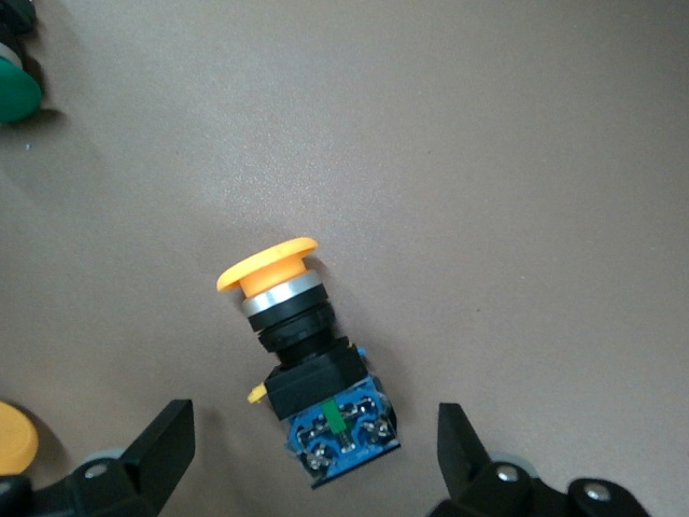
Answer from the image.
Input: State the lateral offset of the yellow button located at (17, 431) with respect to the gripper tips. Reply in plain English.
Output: The side-to-side move that centers the gripper on the yellow button located at (17, 431) is 11 cm left.
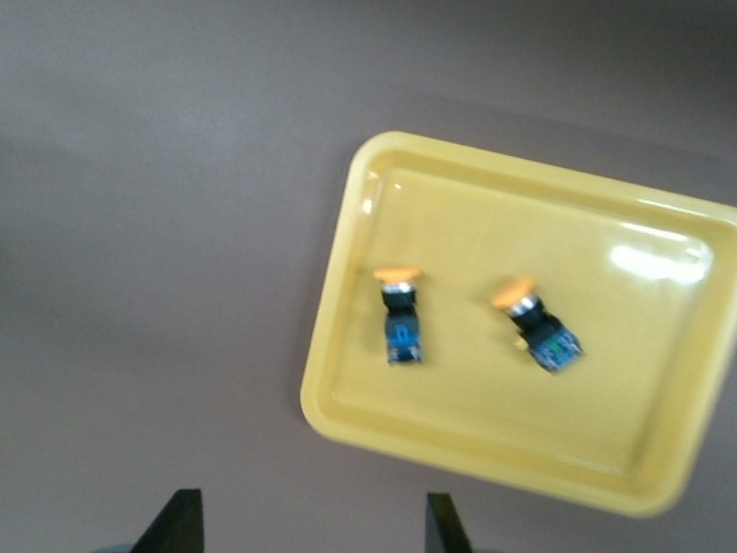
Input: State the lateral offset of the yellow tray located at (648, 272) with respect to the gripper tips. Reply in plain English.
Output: The side-to-side move that centers the gripper on the yellow tray located at (648, 272) is 27 cm right.
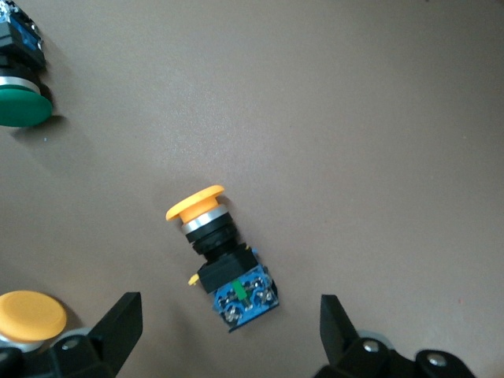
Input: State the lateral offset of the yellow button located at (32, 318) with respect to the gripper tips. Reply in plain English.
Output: The side-to-side move that centers the gripper on the yellow button located at (32, 318) is 11 cm left.
